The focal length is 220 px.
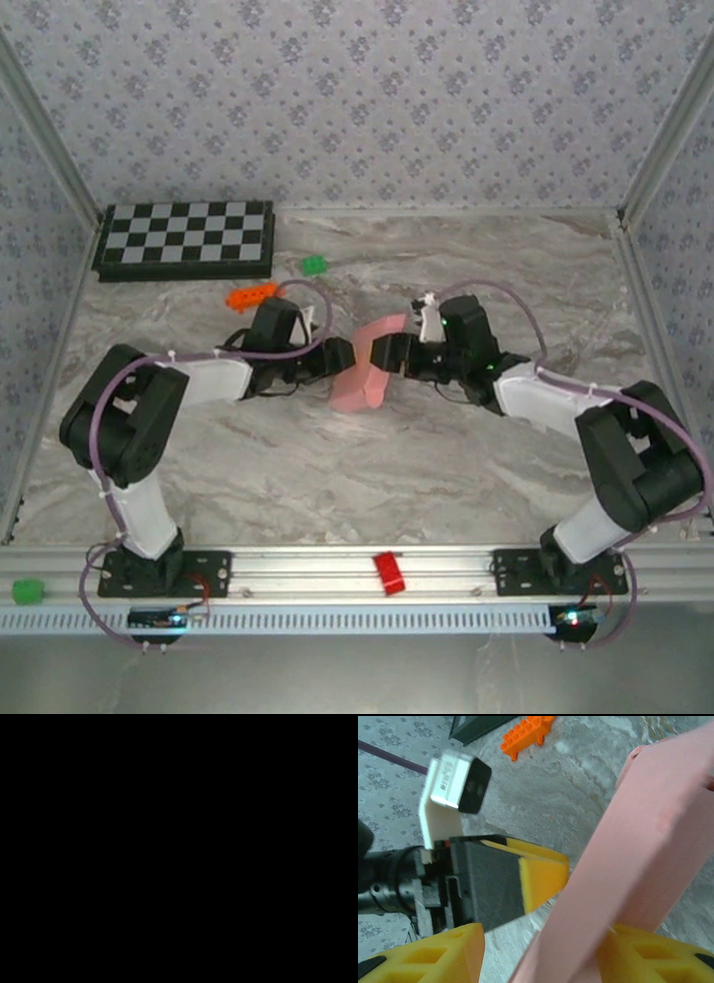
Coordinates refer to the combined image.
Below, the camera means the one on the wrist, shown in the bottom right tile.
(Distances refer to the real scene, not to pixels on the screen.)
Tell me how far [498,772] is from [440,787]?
260 millimetres

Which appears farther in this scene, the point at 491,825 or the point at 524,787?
the point at 491,825

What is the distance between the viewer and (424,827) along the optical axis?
0.158 meters

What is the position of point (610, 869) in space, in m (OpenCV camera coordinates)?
(0.026, 0.007, 0.077)

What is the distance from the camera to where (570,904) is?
0.284 ft

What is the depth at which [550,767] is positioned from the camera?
28.7cm

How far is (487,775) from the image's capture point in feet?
0.607

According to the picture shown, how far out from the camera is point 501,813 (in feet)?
1.198

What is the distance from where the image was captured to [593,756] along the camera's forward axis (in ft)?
0.768

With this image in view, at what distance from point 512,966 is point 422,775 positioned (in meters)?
0.554

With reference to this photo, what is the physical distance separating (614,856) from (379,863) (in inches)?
7.23

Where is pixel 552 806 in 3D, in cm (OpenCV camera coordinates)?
(2.0, -5.4, 26.9)

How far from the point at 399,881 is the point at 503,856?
9.6cm

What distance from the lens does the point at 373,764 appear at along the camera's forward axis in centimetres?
52.5

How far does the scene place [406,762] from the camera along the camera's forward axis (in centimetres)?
54.3

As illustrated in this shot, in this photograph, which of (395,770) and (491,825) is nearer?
(491,825)

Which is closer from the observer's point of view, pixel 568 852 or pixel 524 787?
pixel 568 852

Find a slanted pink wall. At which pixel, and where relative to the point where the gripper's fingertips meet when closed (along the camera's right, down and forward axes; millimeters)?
[631, 855], offset (30, -33, -21)
